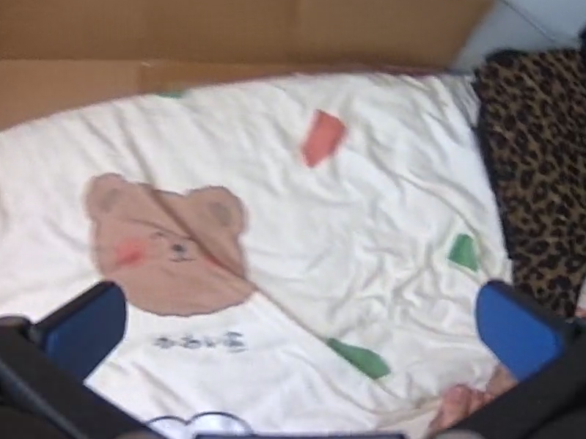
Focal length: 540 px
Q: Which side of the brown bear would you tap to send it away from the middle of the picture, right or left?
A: right
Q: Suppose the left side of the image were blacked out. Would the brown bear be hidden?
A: yes
